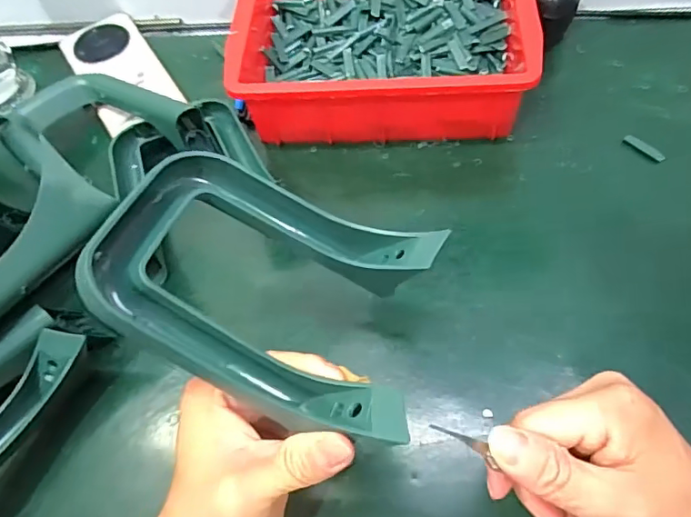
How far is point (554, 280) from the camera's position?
0.365 m

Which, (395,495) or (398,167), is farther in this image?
(398,167)

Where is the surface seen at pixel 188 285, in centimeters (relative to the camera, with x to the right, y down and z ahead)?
(-12.2, 2.1, 40.9)

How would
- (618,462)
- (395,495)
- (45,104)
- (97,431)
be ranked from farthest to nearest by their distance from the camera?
(45,104) > (97,431) > (395,495) > (618,462)

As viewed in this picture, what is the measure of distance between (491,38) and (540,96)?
0.068 meters

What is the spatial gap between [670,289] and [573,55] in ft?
0.805

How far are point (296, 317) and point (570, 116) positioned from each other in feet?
0.950

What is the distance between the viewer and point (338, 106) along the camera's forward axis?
413 mm

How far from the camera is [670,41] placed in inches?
18.17

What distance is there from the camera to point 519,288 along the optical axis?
1.204 feet

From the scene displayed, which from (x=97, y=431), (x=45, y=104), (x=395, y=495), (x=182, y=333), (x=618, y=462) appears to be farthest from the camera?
(x=45, y=104)

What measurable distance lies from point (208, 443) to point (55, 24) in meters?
0.527

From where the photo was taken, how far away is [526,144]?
42.6cm

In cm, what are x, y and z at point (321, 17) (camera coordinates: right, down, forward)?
(-2.3, -23.4, 49.4)

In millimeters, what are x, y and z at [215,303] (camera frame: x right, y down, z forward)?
(-99, 34, 401)

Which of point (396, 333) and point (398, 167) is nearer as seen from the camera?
point (396, 333)

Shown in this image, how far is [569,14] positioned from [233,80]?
31.2cm

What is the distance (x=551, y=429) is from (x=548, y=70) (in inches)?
14.07

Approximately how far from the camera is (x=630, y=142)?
417 millimetres

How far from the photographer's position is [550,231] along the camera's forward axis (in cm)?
38.3

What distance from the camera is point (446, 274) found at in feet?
1.240

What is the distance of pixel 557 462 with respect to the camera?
213 millimetres

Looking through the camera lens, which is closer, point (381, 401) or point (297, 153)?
point (381, 401)
